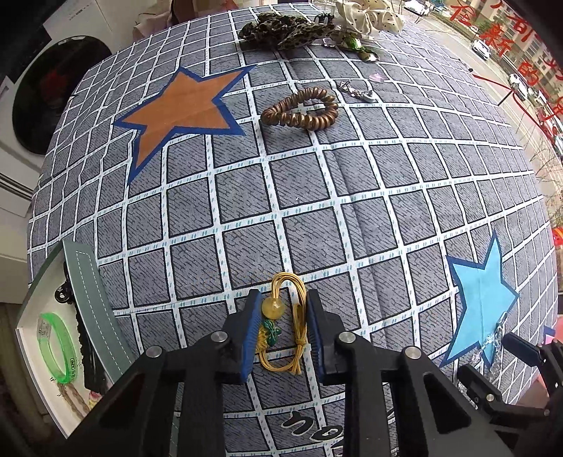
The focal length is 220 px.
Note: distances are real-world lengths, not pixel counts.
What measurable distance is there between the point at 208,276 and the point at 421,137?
0.696 ft

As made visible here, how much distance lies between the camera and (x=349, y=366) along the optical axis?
0.064 m

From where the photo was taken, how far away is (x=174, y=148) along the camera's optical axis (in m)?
0.152

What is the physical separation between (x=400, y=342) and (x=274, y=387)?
0.297ft

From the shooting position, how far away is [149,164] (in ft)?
0.491

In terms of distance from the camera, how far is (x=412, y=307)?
0.414 feet

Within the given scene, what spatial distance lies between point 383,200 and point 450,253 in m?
0.072

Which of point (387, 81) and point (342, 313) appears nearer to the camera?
point (342, 313)

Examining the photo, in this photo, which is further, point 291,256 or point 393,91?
point 393,91

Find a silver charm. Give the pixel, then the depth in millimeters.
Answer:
[354, 92], 161 millimeters

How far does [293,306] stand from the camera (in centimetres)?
12.9

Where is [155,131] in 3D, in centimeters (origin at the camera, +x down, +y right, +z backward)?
(-10.0, -11.8, -15.6)

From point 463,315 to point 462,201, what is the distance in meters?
0.099

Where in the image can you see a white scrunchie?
[369,16]

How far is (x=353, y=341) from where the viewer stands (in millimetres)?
73

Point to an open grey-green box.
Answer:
[84, 280]

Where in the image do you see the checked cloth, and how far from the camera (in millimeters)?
[317, 197], 142 millimeters

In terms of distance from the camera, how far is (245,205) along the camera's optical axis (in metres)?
0.141

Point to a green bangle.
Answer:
(56, 347)

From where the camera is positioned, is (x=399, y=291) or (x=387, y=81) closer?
(x=399, y=291)

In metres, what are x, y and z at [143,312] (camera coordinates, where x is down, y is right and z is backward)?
(0.052, -0.101, -0.126)

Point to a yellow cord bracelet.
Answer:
[271, 309]

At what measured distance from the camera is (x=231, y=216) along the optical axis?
14.0cm
